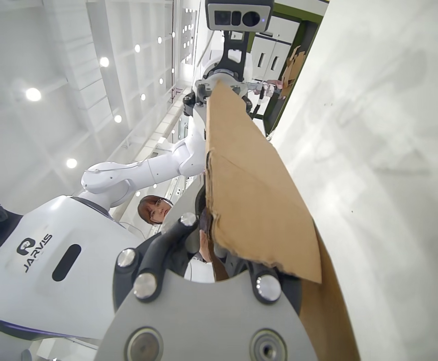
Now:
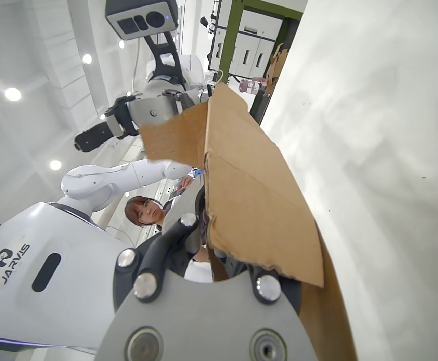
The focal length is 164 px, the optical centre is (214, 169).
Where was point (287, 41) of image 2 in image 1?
[304, 43]
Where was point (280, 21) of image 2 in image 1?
[297, 24]
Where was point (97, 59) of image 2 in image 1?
[114, 63]
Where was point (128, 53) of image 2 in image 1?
[143, 58]
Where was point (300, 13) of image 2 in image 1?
[320, 16]
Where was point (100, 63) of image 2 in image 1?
[116, 66]
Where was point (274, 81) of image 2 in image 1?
[291, 84]
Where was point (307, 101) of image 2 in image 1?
[326, 102]
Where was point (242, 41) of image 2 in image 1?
[257, 45]
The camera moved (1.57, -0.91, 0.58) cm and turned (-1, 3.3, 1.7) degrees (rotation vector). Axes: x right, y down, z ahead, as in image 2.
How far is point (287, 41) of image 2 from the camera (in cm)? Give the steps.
Same point in image 1: (304, 43)
Lens distortion: too large to triangulate
Estimated depth: about 74.1 cm
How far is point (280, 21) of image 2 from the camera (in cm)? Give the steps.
Same point in image 1: (297, 24)
Lens distortion: too large to triangulate
Estimated depth: about 77.1 cm
